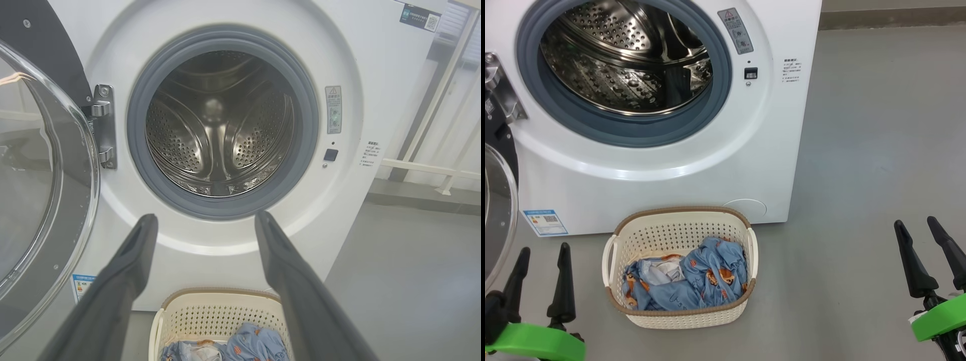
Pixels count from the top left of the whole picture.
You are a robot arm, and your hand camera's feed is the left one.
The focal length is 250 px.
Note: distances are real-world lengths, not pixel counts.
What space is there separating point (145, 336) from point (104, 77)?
0.531 m

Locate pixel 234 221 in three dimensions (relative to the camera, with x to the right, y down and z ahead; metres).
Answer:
(-0.014, 0.082, 0.506)

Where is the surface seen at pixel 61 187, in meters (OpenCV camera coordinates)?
(-0.212, 0.009, 0.273)

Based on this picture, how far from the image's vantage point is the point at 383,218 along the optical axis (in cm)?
128.6

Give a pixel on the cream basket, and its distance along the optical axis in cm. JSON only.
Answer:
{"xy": [212, 313], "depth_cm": 54.5}

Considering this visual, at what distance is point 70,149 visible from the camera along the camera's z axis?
26.0 cm

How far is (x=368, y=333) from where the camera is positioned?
0.661m

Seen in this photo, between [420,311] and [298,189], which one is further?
[420,311]

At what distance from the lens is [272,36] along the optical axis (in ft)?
1.164

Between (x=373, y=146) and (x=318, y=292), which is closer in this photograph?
(x=318, y=292)

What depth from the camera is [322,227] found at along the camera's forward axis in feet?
1.698

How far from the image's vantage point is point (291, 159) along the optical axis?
0.472 meters

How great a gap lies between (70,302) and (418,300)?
0.982m

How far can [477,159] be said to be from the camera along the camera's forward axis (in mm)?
1294

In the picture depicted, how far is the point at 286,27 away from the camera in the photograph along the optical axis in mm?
352

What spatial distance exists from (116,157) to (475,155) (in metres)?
1.608

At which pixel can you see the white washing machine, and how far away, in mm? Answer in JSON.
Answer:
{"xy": [363, 60], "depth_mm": 378}

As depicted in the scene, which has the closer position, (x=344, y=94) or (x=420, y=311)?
(x=344, y=94)

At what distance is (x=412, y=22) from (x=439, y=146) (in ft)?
3.786
